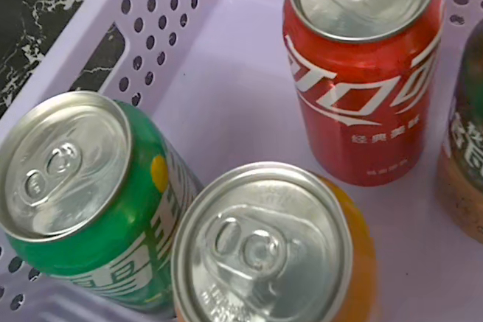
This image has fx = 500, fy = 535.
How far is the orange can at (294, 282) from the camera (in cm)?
14.9
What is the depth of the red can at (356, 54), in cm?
19.5
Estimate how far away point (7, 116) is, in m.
0.237
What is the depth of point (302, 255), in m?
0.144
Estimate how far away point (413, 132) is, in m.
0.230
